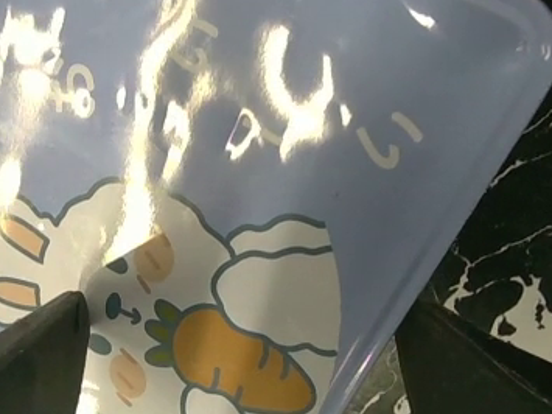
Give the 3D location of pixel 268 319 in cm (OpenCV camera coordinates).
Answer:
(-0.2, 2.5, 13.4)

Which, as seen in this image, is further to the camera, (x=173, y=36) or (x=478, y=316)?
(x=478, y=316)

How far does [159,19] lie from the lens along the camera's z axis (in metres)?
0.124

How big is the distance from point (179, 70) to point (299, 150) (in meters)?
0.030

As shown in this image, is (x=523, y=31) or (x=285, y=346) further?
(x=285, y=346)

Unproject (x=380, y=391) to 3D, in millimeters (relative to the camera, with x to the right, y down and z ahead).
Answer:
(32, 56, 186)

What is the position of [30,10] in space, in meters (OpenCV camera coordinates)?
(-0.054, -0.043, 0.131)

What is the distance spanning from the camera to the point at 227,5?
0.393 ft

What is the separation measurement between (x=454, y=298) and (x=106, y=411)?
0.100 metres

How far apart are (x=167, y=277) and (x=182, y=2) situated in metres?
0.060

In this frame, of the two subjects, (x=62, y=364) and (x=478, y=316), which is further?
(x=478, y=316)

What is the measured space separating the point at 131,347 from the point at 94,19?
77mm

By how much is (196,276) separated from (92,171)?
34 mm

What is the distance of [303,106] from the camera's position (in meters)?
0.120

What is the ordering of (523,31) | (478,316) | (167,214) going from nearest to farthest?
(523,31), (167,214), (478,316)

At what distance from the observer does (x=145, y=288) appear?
0.464ft

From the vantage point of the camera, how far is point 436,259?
0.411 feet

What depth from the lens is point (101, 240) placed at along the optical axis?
0.142 m

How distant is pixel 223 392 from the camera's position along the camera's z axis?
0.143 meters

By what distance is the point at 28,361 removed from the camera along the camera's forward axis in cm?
10.3

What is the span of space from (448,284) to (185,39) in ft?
0.326

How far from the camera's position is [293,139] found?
12.2 cm

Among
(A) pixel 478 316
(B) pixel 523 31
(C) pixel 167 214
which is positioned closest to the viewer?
(B) pixel 523 31
